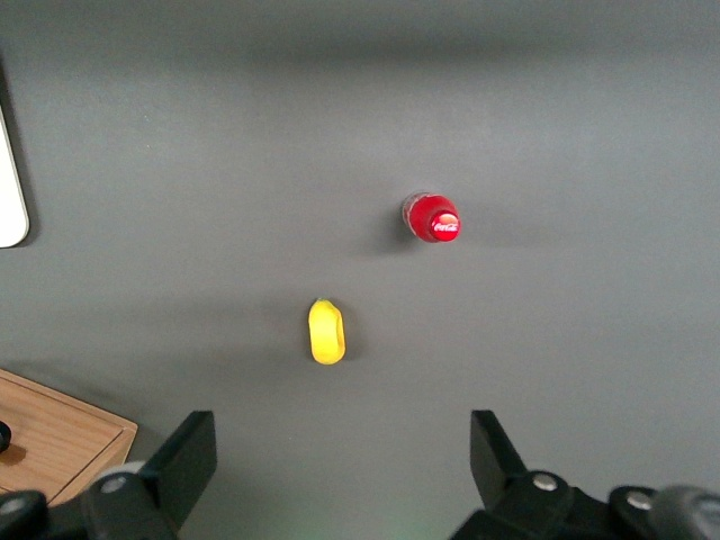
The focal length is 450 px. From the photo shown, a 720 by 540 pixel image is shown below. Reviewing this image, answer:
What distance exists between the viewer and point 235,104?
1.759 feet

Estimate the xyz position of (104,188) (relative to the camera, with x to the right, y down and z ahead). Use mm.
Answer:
(-323, -96, 553)

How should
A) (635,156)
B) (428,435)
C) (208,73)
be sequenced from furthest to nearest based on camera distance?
(428,435) → (635,156) → (208,73)

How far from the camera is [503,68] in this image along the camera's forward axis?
0.539 metres

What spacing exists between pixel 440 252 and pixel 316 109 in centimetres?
24.0

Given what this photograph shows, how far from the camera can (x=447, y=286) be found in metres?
0.596

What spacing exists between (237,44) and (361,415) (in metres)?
0.504

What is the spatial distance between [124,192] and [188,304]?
0.521 feet

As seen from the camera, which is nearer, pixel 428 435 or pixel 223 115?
pixel 223 115

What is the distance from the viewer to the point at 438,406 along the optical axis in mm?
638

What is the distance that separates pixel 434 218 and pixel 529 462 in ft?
1.521

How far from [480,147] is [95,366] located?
0.585 meters

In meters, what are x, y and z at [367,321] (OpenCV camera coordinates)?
(0.001, 0.073, 0.603)

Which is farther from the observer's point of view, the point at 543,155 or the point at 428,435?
the point at 428,435

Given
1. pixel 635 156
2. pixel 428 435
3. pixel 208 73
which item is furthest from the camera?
pixel 428 435

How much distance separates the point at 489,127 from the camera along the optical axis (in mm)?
554

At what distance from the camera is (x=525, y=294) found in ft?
1.980

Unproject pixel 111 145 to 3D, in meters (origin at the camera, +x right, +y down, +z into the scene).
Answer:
(-0.308, -0.146, 0.543)

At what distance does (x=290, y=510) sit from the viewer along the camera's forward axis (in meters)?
0.664

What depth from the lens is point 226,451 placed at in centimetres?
65.8

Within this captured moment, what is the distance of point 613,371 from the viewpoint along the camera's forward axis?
64.0 centimetres

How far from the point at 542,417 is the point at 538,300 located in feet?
0.595

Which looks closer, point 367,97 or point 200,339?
point 367,97
